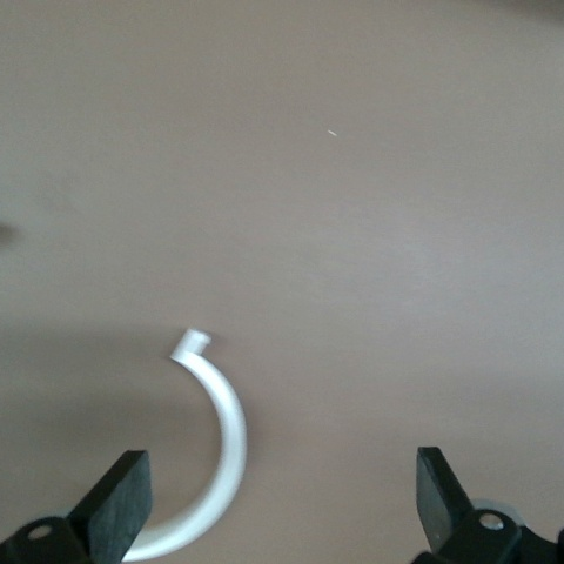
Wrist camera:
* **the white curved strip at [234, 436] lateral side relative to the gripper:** left
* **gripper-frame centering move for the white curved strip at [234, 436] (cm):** left 5.1 and down 6.7
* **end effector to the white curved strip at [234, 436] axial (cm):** 17.7
